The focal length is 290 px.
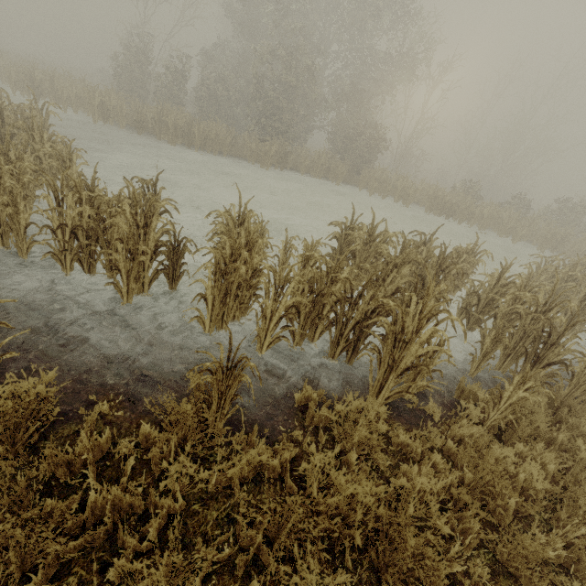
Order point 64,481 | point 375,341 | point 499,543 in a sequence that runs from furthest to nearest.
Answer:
point 375,341 → point 499,543 → point 64,481

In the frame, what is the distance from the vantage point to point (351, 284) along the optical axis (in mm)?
4234

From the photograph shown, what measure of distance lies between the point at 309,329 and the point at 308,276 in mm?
918

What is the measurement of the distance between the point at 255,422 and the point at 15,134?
1053 centimetres

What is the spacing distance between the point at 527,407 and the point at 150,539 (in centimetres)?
491

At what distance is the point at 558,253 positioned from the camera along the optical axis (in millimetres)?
19672

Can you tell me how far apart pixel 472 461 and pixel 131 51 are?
102ft

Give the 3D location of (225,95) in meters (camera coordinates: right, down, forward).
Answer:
(-5.18, -15.18, 22.55)

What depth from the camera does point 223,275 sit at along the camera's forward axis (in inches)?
178

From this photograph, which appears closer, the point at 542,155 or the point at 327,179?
the point at 327,179

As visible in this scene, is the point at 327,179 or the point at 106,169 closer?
the point at 106,169

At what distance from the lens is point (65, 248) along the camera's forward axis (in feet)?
15.8

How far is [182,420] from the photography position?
2.81 meters

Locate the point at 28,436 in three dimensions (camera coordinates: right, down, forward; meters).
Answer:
(-2.34, 1.27, 2.60)

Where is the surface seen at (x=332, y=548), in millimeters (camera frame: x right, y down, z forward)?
(359, 2310, 2645)

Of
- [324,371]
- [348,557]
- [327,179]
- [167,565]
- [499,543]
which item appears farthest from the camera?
[327,179]

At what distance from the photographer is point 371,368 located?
3.92 meters

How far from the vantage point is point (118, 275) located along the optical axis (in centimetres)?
552

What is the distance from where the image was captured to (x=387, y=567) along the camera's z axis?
2.49m

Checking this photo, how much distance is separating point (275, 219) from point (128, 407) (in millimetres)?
8800

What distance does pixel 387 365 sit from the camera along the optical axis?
3762 millimetres

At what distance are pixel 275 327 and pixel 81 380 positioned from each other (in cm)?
243
